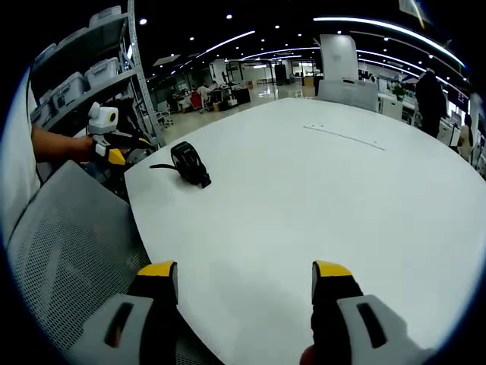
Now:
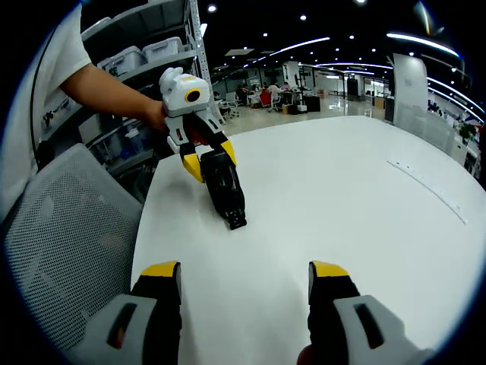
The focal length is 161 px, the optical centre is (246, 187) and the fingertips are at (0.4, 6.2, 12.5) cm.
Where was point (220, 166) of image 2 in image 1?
[188, 151]
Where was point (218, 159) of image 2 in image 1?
[184, 147]
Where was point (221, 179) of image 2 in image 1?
[189, 157]
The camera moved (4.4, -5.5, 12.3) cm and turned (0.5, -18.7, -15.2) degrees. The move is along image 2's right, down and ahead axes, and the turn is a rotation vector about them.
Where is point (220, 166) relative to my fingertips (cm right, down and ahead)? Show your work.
Match in image 1: (188, 151)
Lens distortion: too large to triangulate
Estimated depth ~ 20.8 cm
Right of the camera = (x - centre x) * depth / focal length = (220 - 246) * 20.8 / 161 = -3.4 cm
Down from the camera = (y - centre y) * depth / focal length = (166 - 187) * 20.8 / 161 = -2.7 cm
From the fingertips = (right, down, depth) - fingertips = (-3.4, -2.7, 20.8) - (0.4, 6.2, 12.5) = (-3.8, -8.9, 8.3) cm
Between the fingers? no
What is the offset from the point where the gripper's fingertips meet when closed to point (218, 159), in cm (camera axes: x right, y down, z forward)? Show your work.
Match in image 1: (184, 147)
Lens distortion: too large to triangulate
Estimated depth ~ 21.0 cm
Right of the camera ~ -3.7 cm
Down from the camera ~ -3.8 cm
From the fingertips = (right, down, depth) - fingertips = (-3.7, -3.8, 21.0) - (0.4, 6.2, 12.5) = (-4.1, -10.0, 8.5) cm
Between the fingers? no
